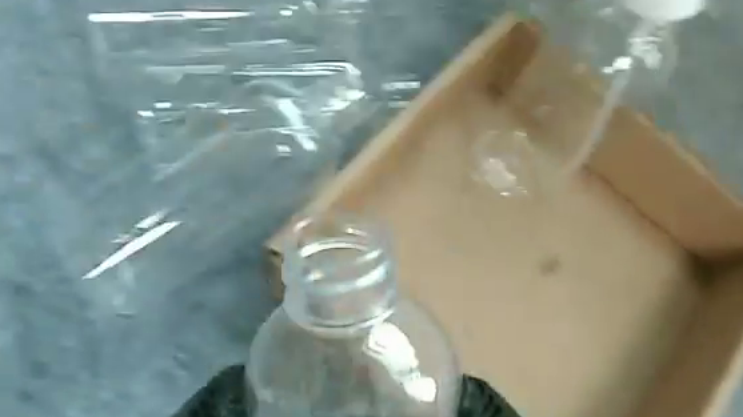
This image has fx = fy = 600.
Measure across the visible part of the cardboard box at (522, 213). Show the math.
Real size ~ 15.6 cm
Edge pixels: (413, 102), (719, 416)
Size in pixels = sqrt((719 - 413)**2 + (416 - 102)**2) = 438 px
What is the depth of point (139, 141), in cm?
24.1
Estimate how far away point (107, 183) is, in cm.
23.3
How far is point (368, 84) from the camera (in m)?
0.27
